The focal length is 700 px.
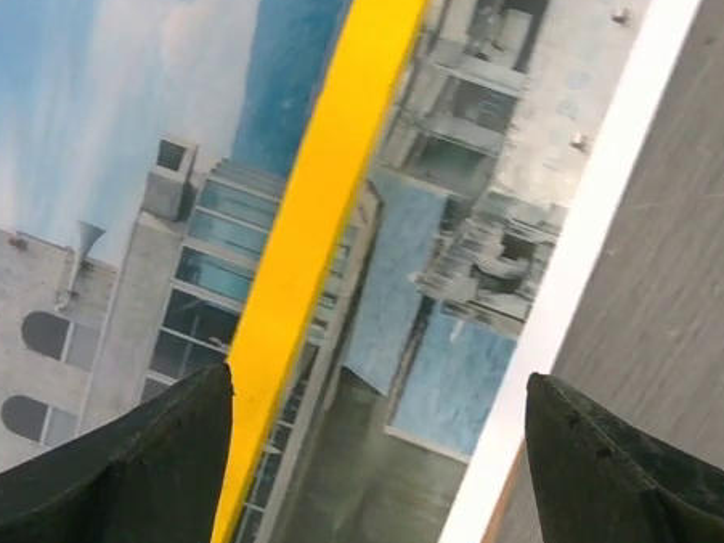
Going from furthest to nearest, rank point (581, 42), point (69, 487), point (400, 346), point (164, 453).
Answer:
1. point (400, 346)
2. point (581, 42)
3. point (164, 453)
4. point (69, 487)

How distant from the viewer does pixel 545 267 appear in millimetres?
235

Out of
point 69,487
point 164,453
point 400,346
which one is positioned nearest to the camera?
point 69,487

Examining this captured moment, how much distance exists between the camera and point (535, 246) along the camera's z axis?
9.26 inches

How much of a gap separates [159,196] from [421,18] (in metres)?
0.110

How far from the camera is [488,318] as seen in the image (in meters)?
0.241

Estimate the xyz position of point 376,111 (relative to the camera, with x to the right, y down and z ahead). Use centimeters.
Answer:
(0.5, -4.9, 21.6)

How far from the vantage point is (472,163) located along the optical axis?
0.772 feet

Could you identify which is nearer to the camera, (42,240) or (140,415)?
(140,415)

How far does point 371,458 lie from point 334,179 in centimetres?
10.4

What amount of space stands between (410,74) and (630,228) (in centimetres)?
9.1

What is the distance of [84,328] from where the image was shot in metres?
0.262

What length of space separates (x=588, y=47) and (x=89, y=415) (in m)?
0.223

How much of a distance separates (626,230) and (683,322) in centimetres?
3.8

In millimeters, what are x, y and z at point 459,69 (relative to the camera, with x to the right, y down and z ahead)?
(33, -67, 232)

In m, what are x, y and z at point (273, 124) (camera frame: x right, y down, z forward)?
(-0.030, -0.051, 0.243)

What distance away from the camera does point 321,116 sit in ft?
0.719

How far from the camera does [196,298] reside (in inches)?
10.03

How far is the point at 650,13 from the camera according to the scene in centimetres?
22.1

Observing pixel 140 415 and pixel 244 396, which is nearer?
pixel 140 415

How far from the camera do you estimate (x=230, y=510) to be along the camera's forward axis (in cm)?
24.1

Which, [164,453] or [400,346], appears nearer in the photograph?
[164,453]
